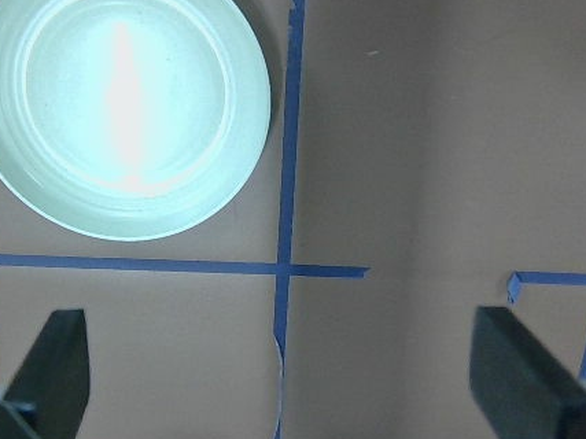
Q1. fingertips to the plate at pixel (118,84) under 15 centimeters?
A1. no

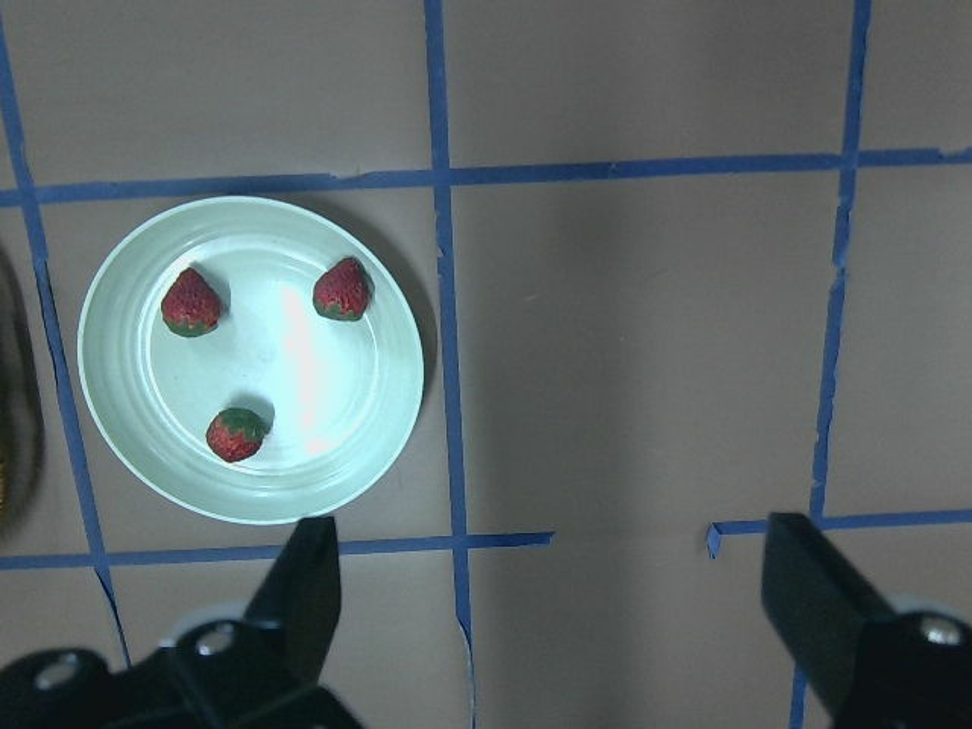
Q2. fingertips to the plate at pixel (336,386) under 43 centimeters?
A2. yes

